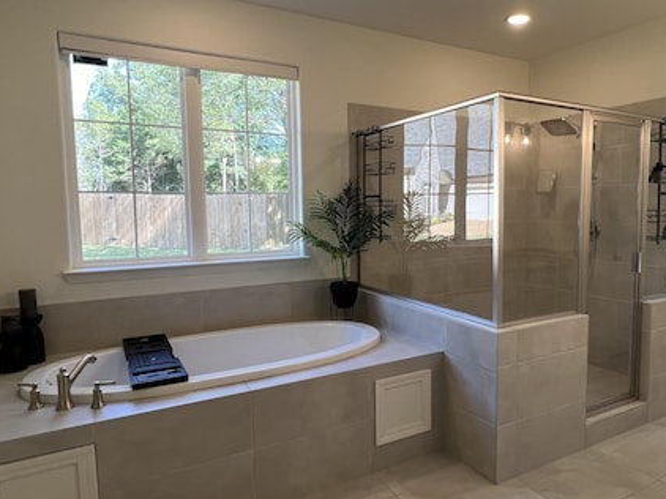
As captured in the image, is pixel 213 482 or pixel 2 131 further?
pixel 2 131

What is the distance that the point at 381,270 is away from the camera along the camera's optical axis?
3.51m

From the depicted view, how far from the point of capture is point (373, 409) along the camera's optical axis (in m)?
2.47

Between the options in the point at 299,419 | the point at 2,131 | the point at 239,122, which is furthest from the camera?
the point at 239,122

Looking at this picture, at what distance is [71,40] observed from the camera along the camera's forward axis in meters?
2.84

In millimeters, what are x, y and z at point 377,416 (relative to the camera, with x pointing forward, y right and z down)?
(2480, 236, 844)

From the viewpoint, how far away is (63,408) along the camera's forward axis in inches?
84.4

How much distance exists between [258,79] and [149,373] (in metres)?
1.97

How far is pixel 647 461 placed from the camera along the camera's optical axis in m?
2.37

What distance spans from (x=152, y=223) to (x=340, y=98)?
4.85 ft

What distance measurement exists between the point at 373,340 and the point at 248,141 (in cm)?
155

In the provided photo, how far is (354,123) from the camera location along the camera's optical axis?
3.51 meters

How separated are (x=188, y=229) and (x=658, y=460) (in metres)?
3.00

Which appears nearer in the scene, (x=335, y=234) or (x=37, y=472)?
(x=37, y=472)

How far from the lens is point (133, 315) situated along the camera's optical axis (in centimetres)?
307

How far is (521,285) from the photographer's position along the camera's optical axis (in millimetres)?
2472

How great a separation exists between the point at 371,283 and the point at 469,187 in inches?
40.6

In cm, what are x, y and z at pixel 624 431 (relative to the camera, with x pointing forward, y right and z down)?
(270, 172, 108)

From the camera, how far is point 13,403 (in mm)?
2230

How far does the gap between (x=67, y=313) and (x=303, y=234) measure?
4.61 ft

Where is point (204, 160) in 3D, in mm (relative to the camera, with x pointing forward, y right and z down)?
(3243, -787, -560)

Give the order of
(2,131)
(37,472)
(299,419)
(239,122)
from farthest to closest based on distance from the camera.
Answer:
(239,122) > (2,131) > (299,419) > (37,472)
